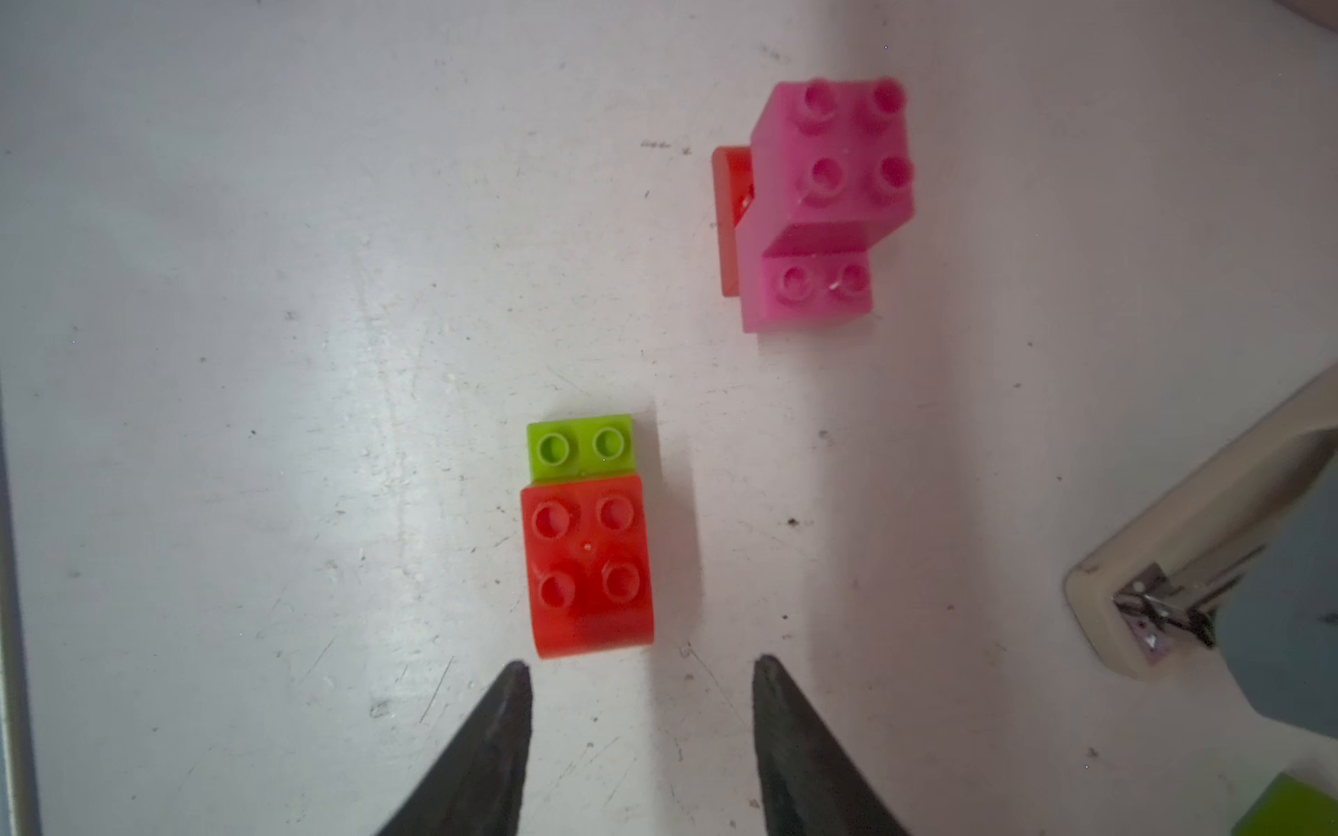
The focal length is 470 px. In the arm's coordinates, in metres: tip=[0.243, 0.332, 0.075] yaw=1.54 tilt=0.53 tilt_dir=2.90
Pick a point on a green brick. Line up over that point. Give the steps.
Green brick: at (578, 448)
Where the gripper would land: (636, 624)
Error right in the image ≈ -0.016 m
Error up in the image ≈ 0.044 m
Image right, in the arm's axes = (cos(yaw), sin(yaw)) = (cos(1.54), sin(1.54)) = (0.031, 1.000)
Image up, in the arm's axes = (-sin(yaw), cos(yaw)) = (-1.000, 0.031)
Move = error right × image right + error up × image up = -0.016 × (0.031, 1.000) + 0.044 × (-1.000, 0.031) = (-0.044, -0.015) m
Target = tip + move = (0.243, 0.332) + (-0.044, -0.015) = (0.199, 0.317) m
Length of the move = √((-0.044)² + (-0.015)²) = 0.046 m
Lined up before moving (within 0.02 m)? 0.046 ≥ 0.02, so no
